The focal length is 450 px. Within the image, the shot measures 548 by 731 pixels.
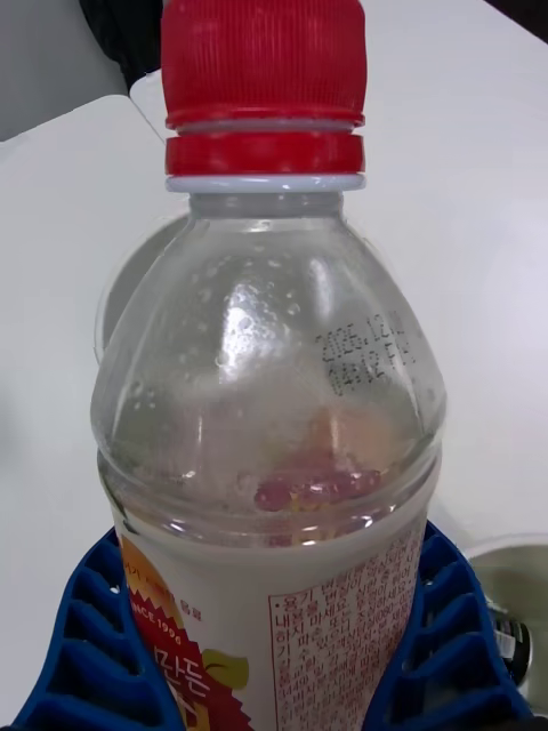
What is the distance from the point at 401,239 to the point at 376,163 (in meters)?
0.14

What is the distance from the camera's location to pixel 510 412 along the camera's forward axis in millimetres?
492

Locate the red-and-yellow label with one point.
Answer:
(284, 641)

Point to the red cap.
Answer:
(263,86)

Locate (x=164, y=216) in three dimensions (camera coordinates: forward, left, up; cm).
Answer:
(62.5, 14.5, 21.3)

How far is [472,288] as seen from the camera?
554 millimetres

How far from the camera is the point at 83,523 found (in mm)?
468

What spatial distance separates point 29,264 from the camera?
0.60 meters

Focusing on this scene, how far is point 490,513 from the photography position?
0.46 m

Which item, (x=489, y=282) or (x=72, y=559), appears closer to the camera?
(x=72, y=559)

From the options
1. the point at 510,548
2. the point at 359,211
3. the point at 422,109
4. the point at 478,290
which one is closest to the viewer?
the point at 510,548

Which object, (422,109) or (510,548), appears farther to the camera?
(422,109)

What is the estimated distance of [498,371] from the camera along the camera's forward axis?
0.51m

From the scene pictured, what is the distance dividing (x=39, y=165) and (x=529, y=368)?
73.6 cm

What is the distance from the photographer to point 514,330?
528mm

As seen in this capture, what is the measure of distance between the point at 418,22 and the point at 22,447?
903 mm

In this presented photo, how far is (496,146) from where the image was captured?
63.9 cm

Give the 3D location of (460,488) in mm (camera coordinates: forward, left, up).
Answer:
(466, -200, -125)

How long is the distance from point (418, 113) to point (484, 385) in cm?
44.0
